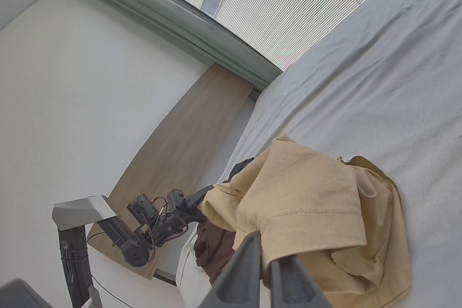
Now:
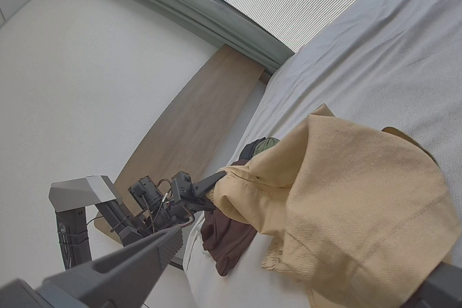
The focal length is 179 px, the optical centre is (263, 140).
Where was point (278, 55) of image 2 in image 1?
[266, 74]
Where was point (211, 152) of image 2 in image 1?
[202, 170]
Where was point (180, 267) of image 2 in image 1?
[173, 283]
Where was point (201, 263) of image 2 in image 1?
[194, 278]
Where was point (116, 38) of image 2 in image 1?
[109, 55]
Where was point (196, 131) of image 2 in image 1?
[187, 149]
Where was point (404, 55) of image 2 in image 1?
[379, 84]
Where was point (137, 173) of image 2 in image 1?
[130, 190]
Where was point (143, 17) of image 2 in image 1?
[136, 34]
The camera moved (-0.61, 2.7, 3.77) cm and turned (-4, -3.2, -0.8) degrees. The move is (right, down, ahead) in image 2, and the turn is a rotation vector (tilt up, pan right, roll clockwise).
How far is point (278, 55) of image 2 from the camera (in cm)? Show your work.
Same point in image 1: (266, 74)
Lens distortion: small
Without the rotation = (266, 74) rotated by (4, 3.2, 0.8) degrees = (277, 59)
Parallax in y = 59 − 55 = 4 px, too small to triangulate
Depth by eye ≈ 126.9 cm
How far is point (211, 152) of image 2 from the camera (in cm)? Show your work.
Same point in image 1: (202, 170)
Lens distortion: small
Without the rotation = (202, 170) rotated by (4, 3.2, 0.8) degrees = (213, 156)
Parallax in y = 156 − 152 = 4 px, too small to triangulate
Depth by eye ≈ 102.6 cm
